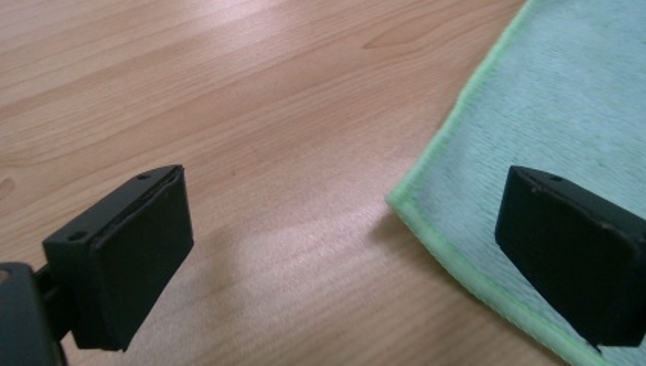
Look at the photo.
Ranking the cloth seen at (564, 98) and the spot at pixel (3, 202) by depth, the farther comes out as the cloth seen at (564, 98).
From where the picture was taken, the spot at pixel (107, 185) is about 12 centimetres away.
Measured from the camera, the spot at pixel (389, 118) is 14 centimetres away.
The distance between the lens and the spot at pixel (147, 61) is 15 centimetres.
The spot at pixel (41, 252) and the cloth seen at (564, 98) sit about 21 centimetres from each other.
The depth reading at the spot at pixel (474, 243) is 12 centimetres.
